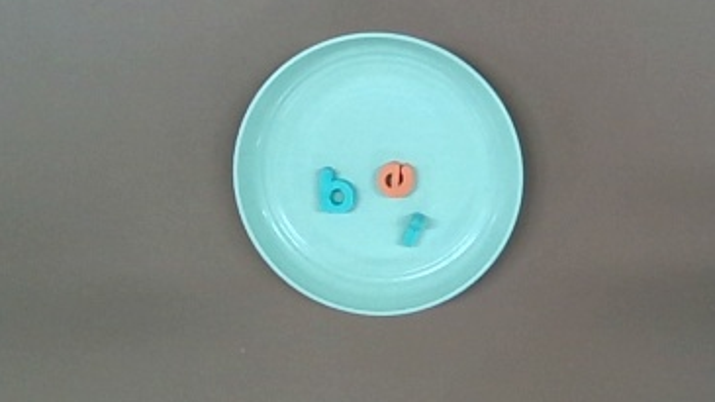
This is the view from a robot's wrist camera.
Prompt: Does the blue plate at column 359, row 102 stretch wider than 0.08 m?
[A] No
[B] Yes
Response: [B] Yes

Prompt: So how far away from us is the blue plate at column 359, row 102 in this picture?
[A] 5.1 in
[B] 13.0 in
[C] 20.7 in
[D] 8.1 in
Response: [C] 20.7 in

